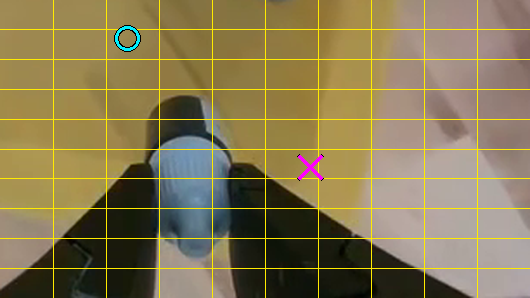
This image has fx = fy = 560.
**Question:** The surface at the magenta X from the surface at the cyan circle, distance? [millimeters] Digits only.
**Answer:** 101

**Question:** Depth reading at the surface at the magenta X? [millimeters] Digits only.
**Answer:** 263

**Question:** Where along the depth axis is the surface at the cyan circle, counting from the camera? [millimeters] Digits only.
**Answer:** 249

